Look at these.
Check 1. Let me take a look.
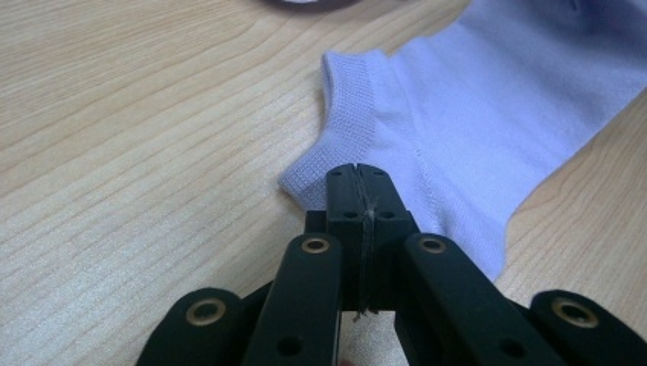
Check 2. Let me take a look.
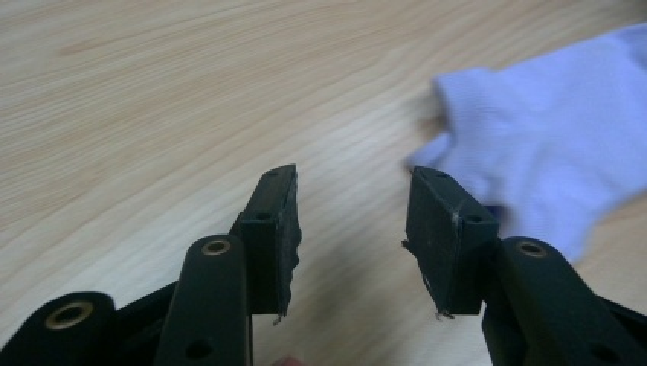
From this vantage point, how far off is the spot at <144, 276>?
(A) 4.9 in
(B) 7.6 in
A
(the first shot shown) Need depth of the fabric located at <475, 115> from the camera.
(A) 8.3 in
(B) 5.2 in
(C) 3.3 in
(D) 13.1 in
B
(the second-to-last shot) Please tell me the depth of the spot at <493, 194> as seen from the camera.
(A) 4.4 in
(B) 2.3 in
A
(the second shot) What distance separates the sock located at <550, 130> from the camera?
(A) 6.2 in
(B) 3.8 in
A
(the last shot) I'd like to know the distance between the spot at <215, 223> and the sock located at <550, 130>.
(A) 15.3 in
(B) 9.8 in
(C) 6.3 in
C
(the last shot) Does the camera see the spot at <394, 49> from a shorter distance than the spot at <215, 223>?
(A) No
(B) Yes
A
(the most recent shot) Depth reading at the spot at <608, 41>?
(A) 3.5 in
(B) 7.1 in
B
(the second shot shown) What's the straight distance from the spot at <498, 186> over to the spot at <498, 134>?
1.2 in
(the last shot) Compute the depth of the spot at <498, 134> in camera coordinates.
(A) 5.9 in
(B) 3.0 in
A
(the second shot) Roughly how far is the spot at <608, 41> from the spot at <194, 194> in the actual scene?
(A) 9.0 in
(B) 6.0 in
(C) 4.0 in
A
